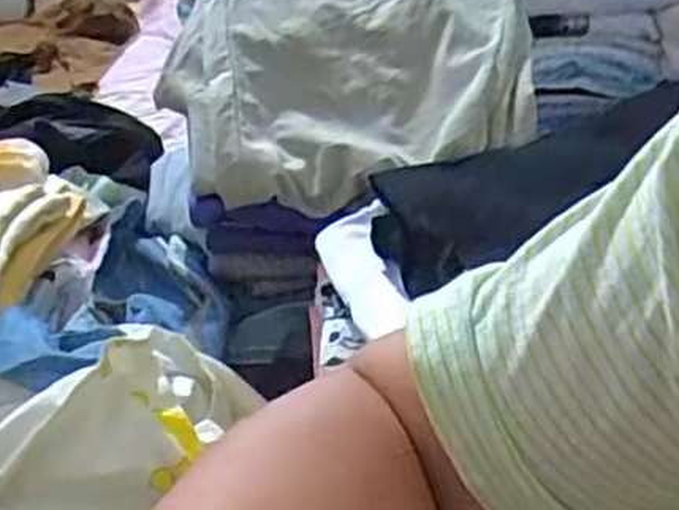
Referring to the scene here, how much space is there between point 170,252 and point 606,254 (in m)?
0.510

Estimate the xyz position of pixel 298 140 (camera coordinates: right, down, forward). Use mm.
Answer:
(-33, -84, 689)

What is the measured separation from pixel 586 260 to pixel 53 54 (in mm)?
1341

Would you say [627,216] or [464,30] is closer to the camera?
[627,216]

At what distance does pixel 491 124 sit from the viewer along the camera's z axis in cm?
64.9

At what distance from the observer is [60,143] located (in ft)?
3.101

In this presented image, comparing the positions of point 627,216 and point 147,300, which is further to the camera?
point 147,300

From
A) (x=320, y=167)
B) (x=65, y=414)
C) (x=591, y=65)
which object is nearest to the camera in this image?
(x=65, y=414)

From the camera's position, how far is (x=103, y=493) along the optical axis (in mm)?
521

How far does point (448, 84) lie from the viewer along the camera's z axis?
695 mm

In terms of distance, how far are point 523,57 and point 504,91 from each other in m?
0.046

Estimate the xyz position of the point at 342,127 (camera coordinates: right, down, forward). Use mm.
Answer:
(0, -93, 692)

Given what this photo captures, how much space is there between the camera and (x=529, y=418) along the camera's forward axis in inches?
10.06

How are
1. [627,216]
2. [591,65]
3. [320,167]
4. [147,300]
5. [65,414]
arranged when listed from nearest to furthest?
[627,216] < [65,414] < [320,167] < [147,300] < [591,65]

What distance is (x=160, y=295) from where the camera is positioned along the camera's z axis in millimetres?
722

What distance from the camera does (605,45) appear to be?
1142 mm

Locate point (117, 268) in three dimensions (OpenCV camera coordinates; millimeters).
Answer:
(-189, 11, 754)

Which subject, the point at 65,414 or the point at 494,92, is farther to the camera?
the point at 494,92

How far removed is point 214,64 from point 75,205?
17.3 cm

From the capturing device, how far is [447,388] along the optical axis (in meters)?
0.267

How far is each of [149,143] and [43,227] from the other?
0.314 metres

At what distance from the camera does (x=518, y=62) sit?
68.7cm

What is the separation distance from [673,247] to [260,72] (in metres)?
0.514
